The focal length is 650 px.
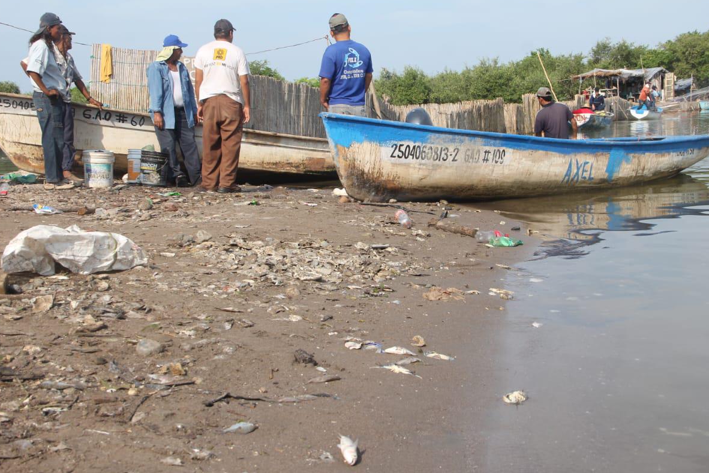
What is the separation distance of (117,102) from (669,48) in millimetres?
60273

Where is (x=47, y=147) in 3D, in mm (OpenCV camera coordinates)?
(-3435, -990, 7395)

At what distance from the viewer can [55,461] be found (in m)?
1.97

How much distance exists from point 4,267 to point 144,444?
193cm

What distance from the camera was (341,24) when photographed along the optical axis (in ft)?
23.1

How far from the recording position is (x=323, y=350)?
310 centimetres

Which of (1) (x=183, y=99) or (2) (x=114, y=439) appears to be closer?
(2) (x=114, y=439)

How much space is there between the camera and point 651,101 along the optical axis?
115ft

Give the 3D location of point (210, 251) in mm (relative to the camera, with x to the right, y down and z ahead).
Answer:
(-984, 105, 4501)

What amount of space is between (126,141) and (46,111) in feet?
3.90

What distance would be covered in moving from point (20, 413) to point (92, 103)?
263 inches

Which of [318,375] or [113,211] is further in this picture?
[113,211]

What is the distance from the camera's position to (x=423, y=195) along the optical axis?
7.75 m

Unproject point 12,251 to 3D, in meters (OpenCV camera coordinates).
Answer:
(-1.83, 0.08, 3.54)

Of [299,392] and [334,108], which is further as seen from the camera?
[334,108]

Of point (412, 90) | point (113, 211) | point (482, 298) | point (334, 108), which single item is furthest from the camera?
point (412, 90)

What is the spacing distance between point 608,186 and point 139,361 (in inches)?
334

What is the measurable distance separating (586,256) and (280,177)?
5351mm

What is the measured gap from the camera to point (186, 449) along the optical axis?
2.14 m

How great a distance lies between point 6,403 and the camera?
2228 millimetres

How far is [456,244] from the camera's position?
18.8 ft

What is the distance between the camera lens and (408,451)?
2.30 m

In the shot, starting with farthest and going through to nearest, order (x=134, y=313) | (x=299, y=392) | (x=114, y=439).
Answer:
(x=134, y=313)
(x=299, y=392)
(x=114, y=439)
